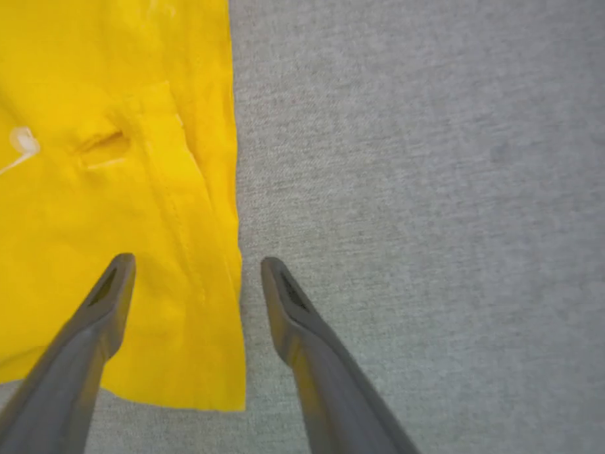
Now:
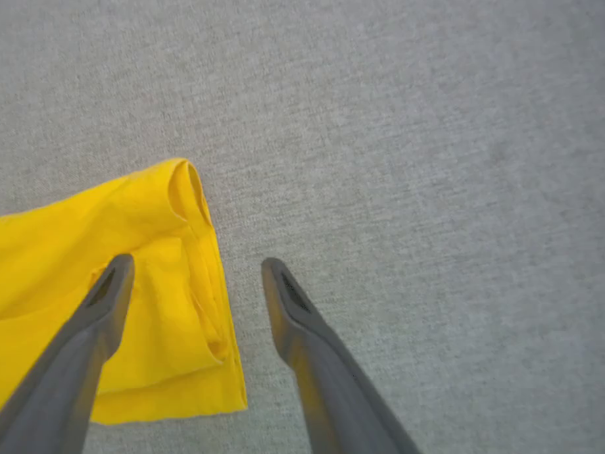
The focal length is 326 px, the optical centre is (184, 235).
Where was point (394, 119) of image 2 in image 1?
[438, 47]
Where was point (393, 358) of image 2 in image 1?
[424, 303]
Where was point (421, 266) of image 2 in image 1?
[460, 205]
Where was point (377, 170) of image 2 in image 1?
[417, 101]
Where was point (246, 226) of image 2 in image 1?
[270, 157]
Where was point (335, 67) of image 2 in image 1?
out of view
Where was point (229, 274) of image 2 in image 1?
[248, 208]
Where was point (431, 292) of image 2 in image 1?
[468, 234]
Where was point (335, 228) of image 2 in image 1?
[369, 162]
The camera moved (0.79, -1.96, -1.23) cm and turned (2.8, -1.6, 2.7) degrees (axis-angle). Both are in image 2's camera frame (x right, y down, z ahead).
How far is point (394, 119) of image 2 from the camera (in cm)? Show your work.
In image 1: (438, 47)
Lens distortion: too large to triangulate
Depth ~ 12.0 cm
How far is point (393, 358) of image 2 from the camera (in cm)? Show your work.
In image 1: (424, 303)
Lens distortion: small
Corrected for the turn = (424, 303) rotated by (-2.8, 1.6, -2.7) degrees = (444, 309)
Parallax in x = 444 - 393 = 51 px
Pixels from centre = 444 - 184 = 260 px
Depth = (focal length * move right - pixels from centre * move ahead) / parallax = (326 * 0.79 - 260 * (-1.23)) / 51 = (257.54 - (-319.8)) / 51 = 577.34 / 51 = 11.3 cm
